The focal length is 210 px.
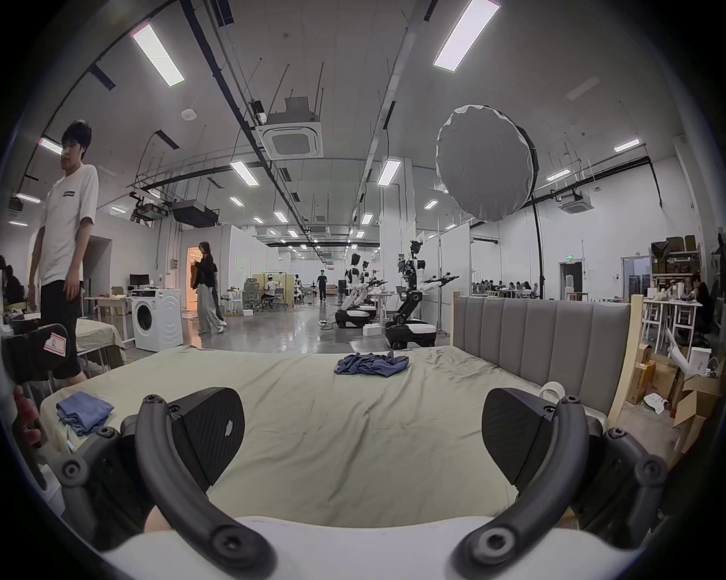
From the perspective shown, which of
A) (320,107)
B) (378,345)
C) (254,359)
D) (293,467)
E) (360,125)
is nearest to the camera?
(293,467)

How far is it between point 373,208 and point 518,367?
25.099ft

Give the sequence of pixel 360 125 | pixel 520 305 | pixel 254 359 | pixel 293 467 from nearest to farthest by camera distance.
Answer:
pixel 293 467 < pixel 520 305 < pixel 254 359 < pixel 360 125

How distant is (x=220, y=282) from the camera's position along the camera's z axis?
6513 millimetres

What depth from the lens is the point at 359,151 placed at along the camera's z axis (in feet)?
19.86

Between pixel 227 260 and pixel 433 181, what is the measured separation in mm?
8150

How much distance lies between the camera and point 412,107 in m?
3.98

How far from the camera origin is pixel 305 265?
26.513ft

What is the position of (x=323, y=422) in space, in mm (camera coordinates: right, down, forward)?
(-118, 397, 562)

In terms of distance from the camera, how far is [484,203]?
1294mm

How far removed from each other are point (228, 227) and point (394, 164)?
6.09 metres

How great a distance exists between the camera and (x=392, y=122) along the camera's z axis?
4663 millimetres

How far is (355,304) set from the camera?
4706 millimetres

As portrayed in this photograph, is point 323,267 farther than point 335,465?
Yes

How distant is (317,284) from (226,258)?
349.5cm

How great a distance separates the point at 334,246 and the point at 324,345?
559.0cm

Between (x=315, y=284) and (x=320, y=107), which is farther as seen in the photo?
(x=315, y=284)

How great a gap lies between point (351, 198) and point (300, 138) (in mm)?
5720

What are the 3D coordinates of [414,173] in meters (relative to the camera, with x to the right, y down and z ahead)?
(1.926, -4.374, 7.120)

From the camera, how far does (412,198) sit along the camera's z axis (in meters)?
6.63

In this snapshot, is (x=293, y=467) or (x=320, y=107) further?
(x=320, y=107)

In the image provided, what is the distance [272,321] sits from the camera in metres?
5.21

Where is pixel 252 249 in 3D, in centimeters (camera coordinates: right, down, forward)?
(-427.6, -159.7, 758.2)
